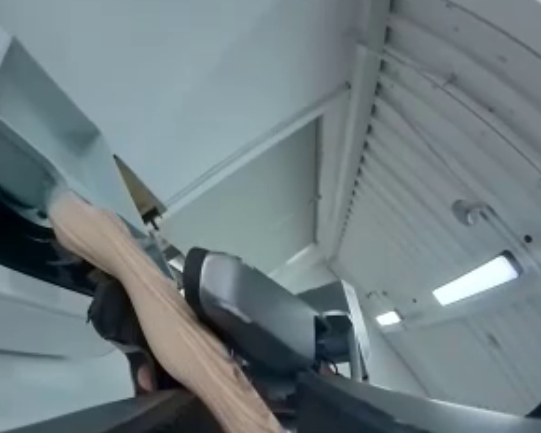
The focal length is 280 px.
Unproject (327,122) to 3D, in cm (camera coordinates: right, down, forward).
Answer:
(52.1, -86.2, 251.6)

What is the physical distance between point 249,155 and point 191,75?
75.8 cm

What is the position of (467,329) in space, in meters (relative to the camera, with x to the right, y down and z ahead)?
(2.327, 1.272, 2.800)

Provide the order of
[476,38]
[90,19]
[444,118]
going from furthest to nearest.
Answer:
[444,118], [476,38], [90,19]

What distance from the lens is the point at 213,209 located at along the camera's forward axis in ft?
8.594

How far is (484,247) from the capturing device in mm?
2066

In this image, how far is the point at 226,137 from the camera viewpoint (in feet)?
5.786

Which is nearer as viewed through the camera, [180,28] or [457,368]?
[180,28]

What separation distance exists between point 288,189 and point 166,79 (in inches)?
83.04

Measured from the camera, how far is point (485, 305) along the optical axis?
2299 mm

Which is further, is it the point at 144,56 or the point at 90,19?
the point at 144,56

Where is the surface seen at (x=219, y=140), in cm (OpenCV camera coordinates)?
(-32.1, -48.3, 174.7)

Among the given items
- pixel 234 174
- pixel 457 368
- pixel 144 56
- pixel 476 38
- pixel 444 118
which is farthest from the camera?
pixel 457 368

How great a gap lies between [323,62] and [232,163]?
0.922m

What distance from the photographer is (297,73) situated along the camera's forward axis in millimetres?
1727

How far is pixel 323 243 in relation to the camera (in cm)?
489.3

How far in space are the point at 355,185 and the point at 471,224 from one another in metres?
1.966

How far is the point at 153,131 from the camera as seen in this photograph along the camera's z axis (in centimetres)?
139.8

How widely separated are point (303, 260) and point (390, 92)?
3.427 meters

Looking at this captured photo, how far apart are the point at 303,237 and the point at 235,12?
383.8 centimetres

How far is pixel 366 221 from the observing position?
378.5 cm

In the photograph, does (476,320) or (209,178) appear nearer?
(209,178)

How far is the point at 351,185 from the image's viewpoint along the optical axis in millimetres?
3457
